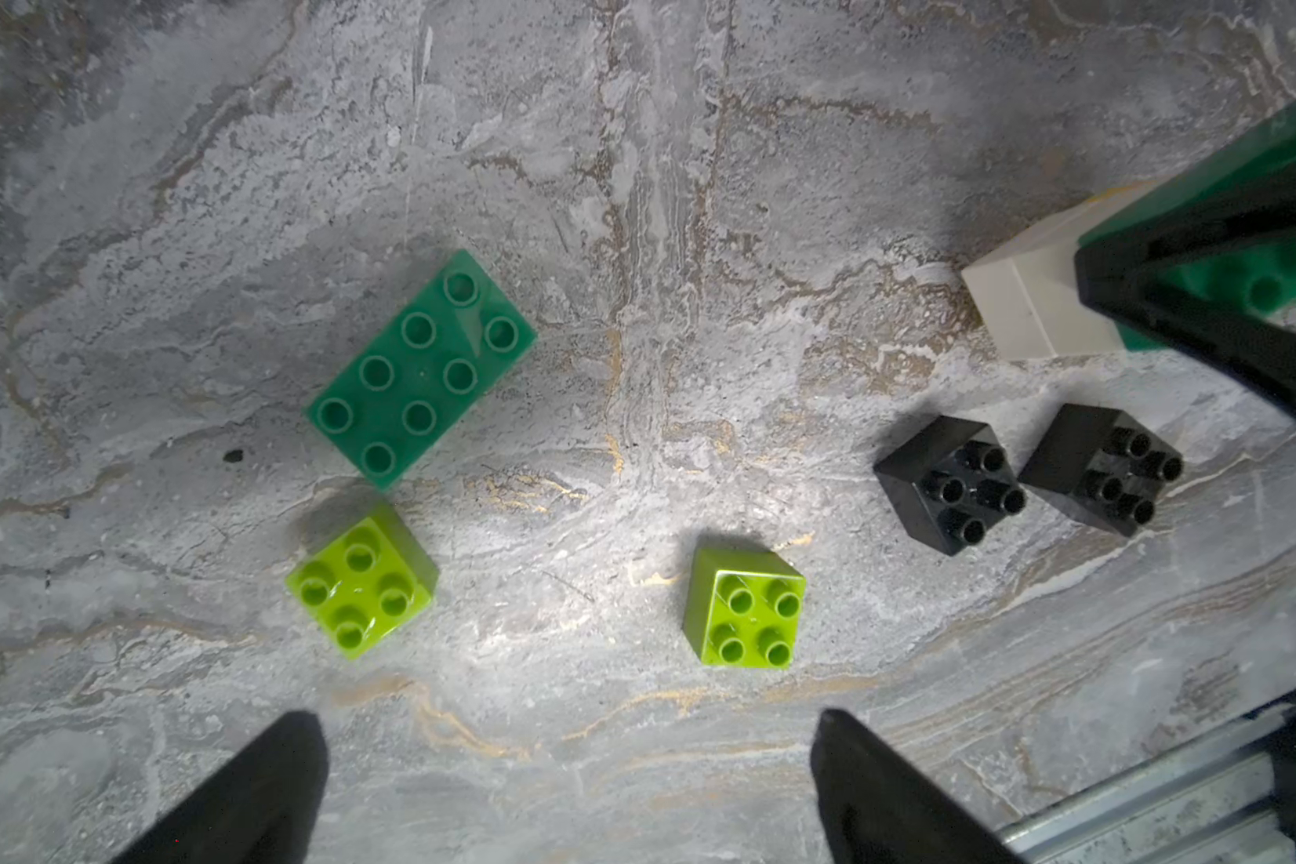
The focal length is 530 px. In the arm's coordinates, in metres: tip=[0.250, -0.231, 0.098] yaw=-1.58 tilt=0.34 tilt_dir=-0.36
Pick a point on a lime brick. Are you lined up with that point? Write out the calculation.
Lime brick: at (363, 586)
Going straight down, the gripper lands at: (539, 563)
Error right in the picture: about -0.053 m
Error up in the picture: about 0.004 m
Picture right, in the arm's axes = (cos(yaw), sin(yaw)) = (cos(-1.58), sin(-1.58)) = (-0.009, -1.000)
Picture up, in the arm's axes = (-sin(yaw), cos(yaw)) = (1.000, -0.009)
Move = error right * picture right + error up * picture up = -0.053 * (-0.009, -1.000) + 0.004 * (1.000, -0.009) = (0.004, 0.053) m
Goal = tip + move = (0.250, -0.231) + (0.004, 0.053) = (0.254, -0.178) m
Distance to move = sqrt(0.004^2 + 0.053^2) = 0.053 m
Lined up (within 0.02 m)? 0.053 >= 0.02, so no
